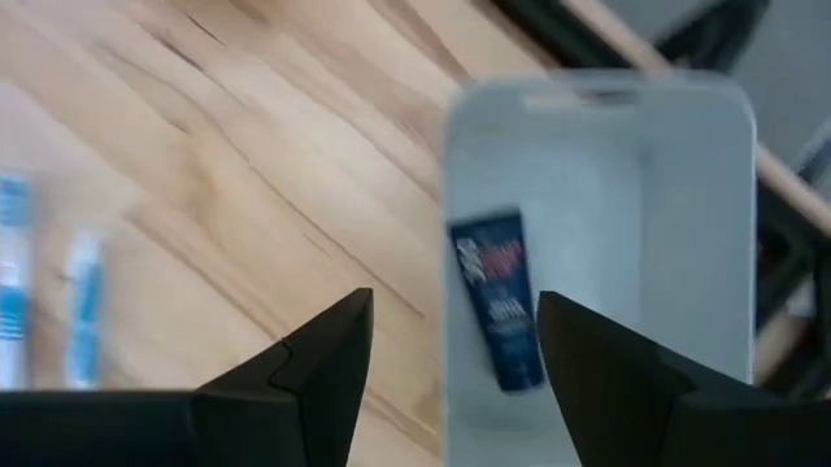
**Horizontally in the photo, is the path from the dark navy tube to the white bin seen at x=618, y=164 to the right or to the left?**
right

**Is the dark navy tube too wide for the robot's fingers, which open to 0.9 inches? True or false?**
true

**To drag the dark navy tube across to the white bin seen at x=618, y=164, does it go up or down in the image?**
up

